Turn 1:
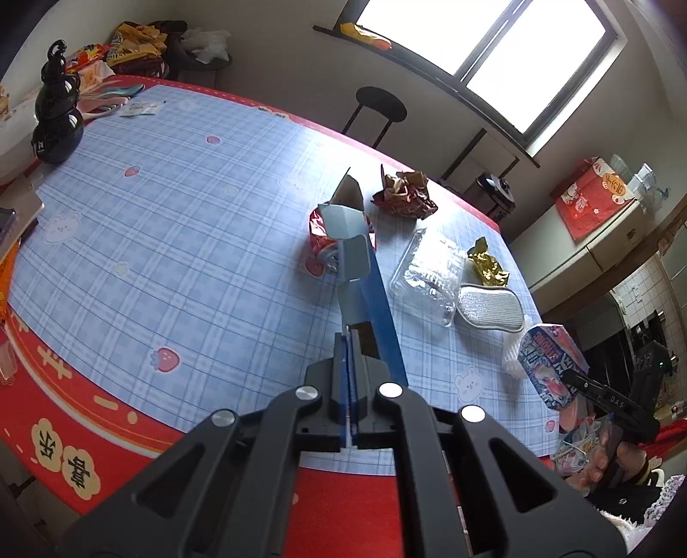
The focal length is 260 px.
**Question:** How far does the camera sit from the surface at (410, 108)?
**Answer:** 113.9 cm

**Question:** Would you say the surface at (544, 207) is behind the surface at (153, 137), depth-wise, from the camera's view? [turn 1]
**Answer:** yes

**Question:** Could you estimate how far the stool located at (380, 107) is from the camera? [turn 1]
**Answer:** 99.4 cm

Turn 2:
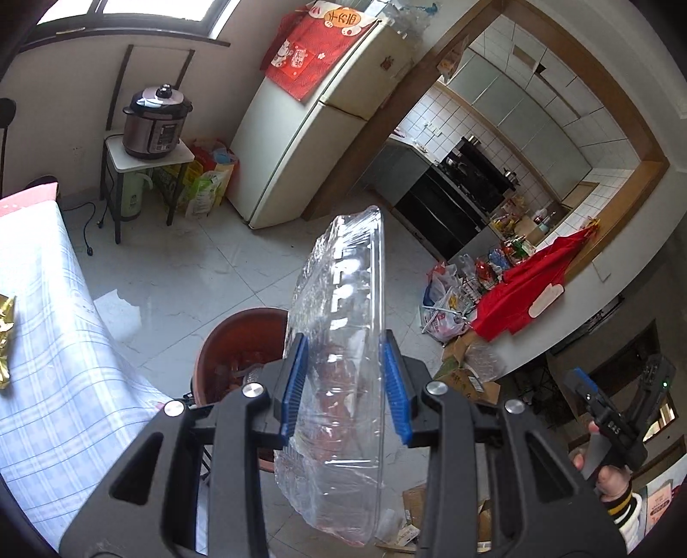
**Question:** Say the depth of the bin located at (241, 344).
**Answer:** 40.9 cm

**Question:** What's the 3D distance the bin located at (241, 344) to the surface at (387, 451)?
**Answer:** 111.3 cm

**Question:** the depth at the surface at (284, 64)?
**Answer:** 99.6 cm

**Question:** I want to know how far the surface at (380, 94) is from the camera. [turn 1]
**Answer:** 95.4 cm

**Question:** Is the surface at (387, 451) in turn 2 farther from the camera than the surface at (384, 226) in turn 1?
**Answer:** yes

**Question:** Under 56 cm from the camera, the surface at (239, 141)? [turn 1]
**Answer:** yes

